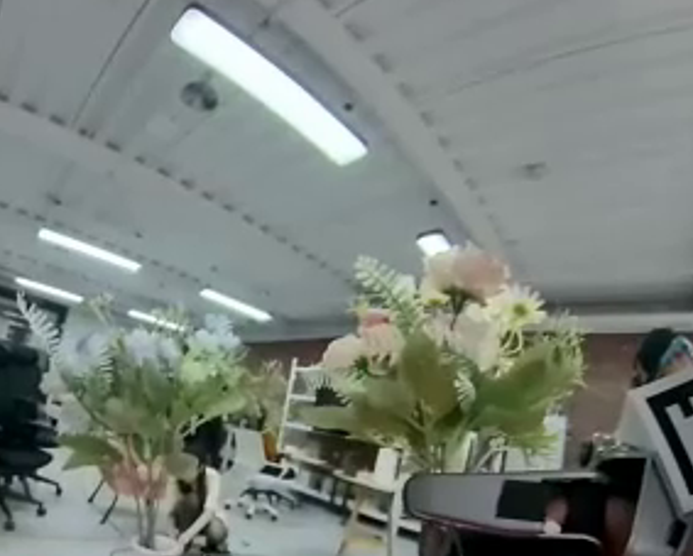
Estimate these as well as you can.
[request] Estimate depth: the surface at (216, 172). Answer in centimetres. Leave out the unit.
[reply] 295.9
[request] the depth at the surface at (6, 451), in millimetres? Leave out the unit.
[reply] 1342
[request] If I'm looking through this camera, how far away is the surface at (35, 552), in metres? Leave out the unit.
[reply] 1.052
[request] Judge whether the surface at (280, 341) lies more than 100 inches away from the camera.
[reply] Yes
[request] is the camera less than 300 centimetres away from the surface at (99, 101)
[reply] Yes
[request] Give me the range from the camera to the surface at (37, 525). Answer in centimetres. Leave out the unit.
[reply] 130.7
